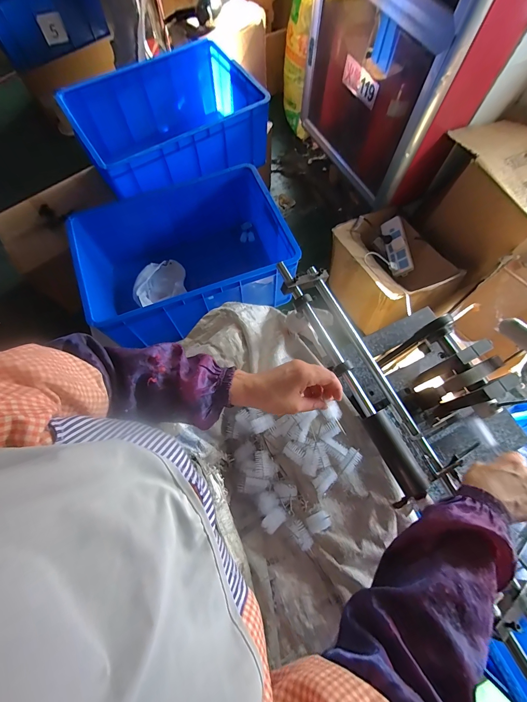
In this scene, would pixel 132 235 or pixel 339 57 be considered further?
pixel 339 57

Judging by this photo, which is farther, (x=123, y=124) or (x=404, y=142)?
(x=123, y=124)

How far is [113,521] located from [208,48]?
1605mm

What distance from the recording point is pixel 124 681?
0.491 ft

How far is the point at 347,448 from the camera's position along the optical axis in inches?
20.79

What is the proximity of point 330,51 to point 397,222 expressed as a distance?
2.509 feet

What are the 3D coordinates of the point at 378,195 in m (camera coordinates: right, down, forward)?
(0.501, -0.679, 1.326)

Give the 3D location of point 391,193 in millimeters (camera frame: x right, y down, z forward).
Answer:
(533, -654, 1264)

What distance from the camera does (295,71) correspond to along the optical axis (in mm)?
1630

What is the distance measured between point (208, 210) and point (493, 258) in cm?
98.6

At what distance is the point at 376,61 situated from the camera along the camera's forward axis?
4.918 feet

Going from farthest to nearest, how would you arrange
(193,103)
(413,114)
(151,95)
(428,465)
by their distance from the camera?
(193,103), (151,95), (413,114), (428,465)

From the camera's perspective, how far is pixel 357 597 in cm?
33.0

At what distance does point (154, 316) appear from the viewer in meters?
0.855

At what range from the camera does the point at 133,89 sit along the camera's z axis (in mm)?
1154

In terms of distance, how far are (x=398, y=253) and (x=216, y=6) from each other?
1.239m

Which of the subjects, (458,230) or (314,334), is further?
(458,230)

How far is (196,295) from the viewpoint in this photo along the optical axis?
850mm

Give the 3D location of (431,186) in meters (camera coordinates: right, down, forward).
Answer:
(0.716, -0.703, 1.298)

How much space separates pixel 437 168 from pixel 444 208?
25.2cm

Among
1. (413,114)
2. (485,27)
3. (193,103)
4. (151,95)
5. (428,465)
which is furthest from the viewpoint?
(193,103)

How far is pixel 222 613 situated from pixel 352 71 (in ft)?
5.234

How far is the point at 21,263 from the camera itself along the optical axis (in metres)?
1.139
